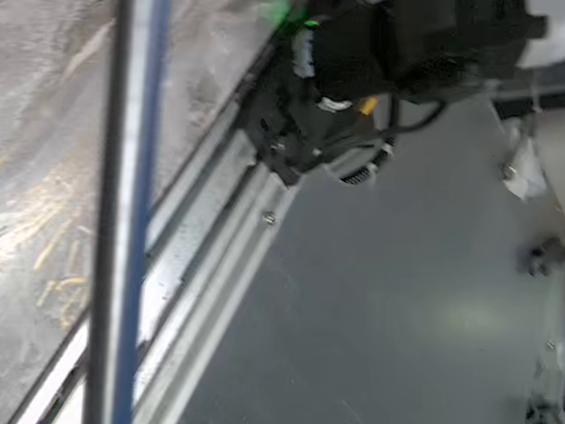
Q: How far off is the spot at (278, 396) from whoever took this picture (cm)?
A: ~42 centimeters
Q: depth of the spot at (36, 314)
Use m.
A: ~0.28 meters
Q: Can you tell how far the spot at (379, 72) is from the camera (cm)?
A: ~43 centimeters
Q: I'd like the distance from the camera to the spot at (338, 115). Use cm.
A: ~47 centimeters
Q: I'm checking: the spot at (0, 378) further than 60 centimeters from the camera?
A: no
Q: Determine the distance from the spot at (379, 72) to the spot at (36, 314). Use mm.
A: ~277 millimeters
